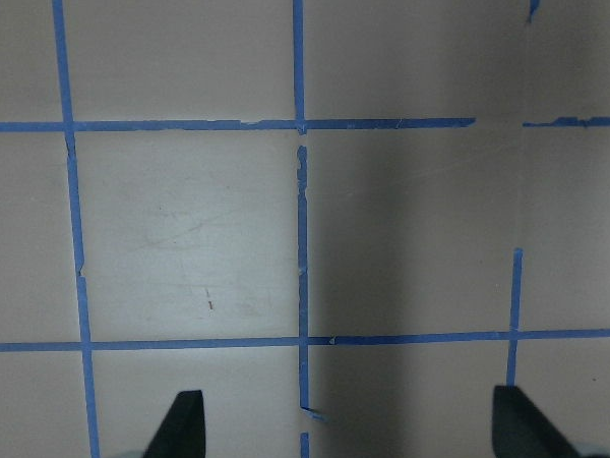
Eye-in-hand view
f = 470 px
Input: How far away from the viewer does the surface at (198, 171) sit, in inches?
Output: 19.8 inches
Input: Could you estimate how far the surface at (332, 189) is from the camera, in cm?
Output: 50.9 centimetres
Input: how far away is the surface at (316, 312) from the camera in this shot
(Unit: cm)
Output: 53.1 centimetres
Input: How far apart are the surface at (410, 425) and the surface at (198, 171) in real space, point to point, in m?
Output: 0.381 metres
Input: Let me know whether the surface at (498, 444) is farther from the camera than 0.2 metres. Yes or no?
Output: no
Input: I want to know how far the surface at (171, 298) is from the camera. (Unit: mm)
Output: 523 millimetres
